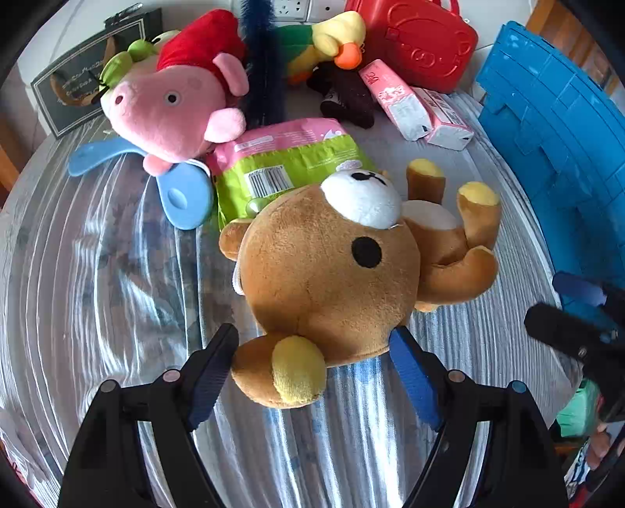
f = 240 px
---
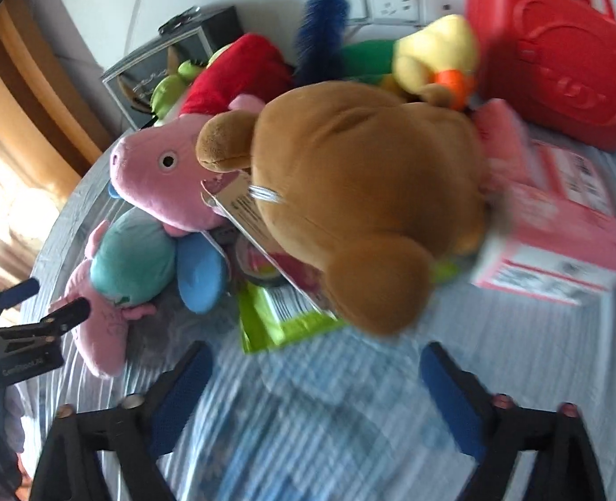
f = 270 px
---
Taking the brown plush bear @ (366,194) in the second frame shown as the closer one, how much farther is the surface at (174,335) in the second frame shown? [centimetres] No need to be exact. 13 cm
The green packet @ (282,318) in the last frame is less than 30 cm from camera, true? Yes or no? yes
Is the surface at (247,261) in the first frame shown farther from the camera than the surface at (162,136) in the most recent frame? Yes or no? no
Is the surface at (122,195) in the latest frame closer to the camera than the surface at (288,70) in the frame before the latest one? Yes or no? yes
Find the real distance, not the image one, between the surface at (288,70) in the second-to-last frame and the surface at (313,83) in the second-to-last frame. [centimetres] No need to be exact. 6 cm
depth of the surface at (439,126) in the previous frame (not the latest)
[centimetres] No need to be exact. 27 cm
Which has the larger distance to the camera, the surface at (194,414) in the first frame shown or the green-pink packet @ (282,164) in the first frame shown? the green-pink packet @ (282,164) in the first frame shown
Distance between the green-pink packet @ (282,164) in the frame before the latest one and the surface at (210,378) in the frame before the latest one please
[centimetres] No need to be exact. 19 cm
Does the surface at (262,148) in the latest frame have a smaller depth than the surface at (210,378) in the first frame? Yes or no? no
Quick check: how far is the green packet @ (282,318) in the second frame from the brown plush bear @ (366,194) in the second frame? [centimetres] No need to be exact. 12 cm
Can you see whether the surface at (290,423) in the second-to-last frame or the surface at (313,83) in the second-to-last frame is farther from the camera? the surface at (313,83) in the second-to-last frame
